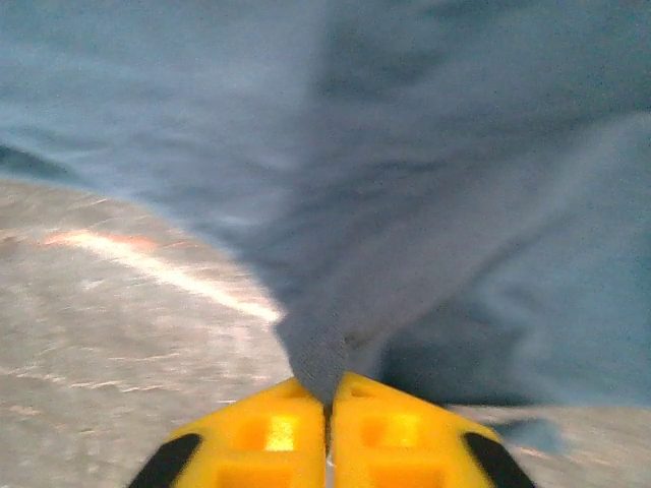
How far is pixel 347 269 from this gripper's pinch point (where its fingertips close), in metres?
0.107

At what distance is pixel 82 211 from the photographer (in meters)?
0.191

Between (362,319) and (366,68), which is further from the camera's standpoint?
(362,319)

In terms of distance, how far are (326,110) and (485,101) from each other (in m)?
0.070

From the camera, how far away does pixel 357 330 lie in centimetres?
20.4

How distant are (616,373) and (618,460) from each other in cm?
5.8

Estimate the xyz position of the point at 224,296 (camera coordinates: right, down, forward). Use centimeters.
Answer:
(-5.3, 2.8, 20.1)

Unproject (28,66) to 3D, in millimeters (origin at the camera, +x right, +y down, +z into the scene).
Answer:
(-132, -77, 174)

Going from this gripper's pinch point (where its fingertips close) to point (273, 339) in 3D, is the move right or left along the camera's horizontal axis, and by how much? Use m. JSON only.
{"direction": "left", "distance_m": 0.030}

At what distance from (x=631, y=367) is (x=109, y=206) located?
0.276 meters

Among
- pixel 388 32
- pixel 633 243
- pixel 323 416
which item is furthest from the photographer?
pixel 633 243

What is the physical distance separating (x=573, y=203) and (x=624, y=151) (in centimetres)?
3.0

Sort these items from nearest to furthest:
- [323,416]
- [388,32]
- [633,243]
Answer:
[323,416], [388,32], [633,243]

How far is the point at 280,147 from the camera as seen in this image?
0.180m

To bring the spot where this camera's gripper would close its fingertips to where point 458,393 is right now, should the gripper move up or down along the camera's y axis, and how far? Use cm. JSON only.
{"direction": "down", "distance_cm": 4.7}

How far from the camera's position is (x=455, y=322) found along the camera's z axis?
8.01 inches

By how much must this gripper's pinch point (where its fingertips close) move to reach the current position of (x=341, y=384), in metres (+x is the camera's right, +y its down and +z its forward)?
(0.002, -0.005, -0.011)

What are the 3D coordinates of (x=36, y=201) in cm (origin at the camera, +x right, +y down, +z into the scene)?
(-14.2, -1.9, 19.0)

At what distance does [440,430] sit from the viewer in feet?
0.212

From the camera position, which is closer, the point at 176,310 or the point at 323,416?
the point at 323,416

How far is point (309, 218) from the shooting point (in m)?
0.190

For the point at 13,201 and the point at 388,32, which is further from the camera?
the point at 13,201

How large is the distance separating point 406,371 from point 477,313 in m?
0.049

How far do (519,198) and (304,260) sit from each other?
10.6 cm

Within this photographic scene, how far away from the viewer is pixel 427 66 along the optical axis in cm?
17.0

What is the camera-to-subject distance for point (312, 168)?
0.183m

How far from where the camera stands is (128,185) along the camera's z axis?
0.613ft
